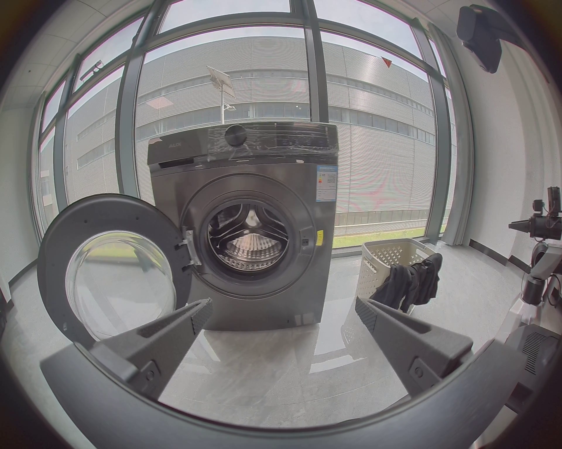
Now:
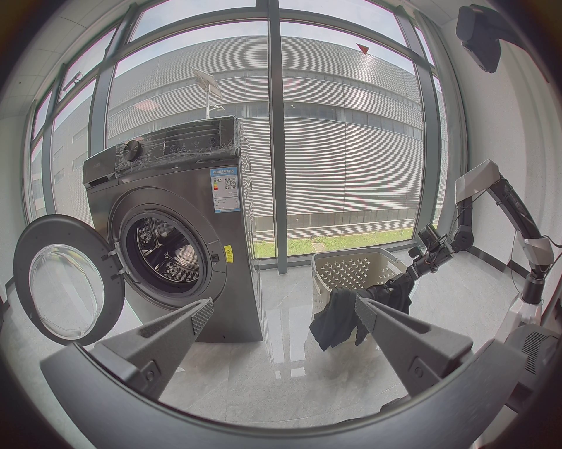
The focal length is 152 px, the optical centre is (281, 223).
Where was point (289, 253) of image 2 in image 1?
hidden
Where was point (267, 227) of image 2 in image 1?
hidden
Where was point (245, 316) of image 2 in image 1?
[315, 297]
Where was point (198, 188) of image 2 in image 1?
[304, 179]
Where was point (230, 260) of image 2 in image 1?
[320, 243]
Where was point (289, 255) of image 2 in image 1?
hidden
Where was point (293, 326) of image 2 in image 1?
[341, 309]
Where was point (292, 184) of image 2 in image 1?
hidden
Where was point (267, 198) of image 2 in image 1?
hidden
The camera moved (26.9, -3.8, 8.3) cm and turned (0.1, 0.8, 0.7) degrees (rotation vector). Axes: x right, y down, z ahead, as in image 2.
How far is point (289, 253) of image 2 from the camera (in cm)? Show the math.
Match in image 1: hidden, so can't triangulate
Estimated depth ≈ 121.8 cm
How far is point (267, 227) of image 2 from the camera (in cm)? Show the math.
Match in image 1: hidden, so can't triangulate
Estimated depth ≈ 108.9 cm
